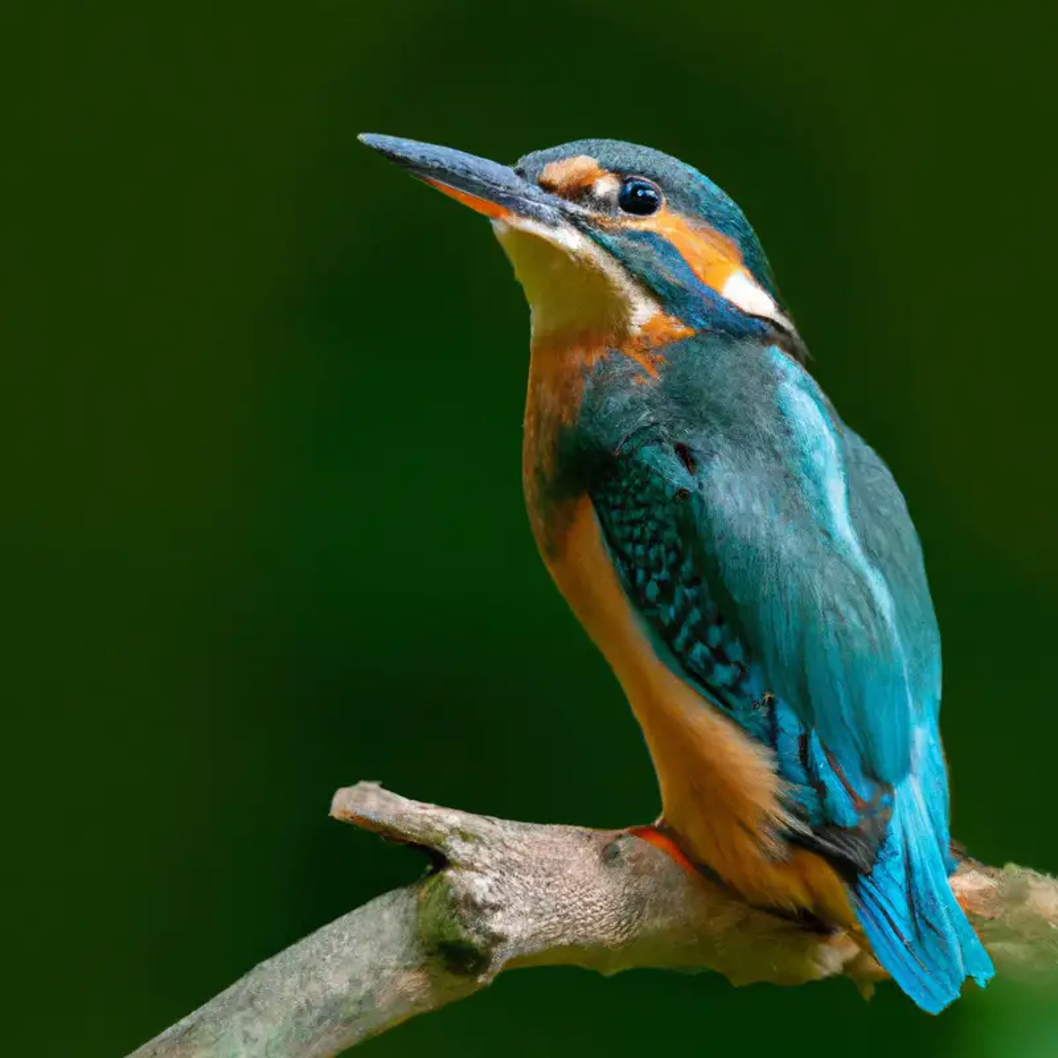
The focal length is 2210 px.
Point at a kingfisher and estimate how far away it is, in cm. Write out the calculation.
Location: (732, 550)
Edges: (553, 147), (930, 1007)
Size in the image = sqrt((930 - 553)**2 + (1007 - 147)**2) = 939 px
Physical size ~ 13.8 cm
Distance = focal length * physical size / size in the image = 2210 * 13.8 / 939 = 32.5 cm
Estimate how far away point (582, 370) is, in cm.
33.1
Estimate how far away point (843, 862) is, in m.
0.320
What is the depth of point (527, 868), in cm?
31.5
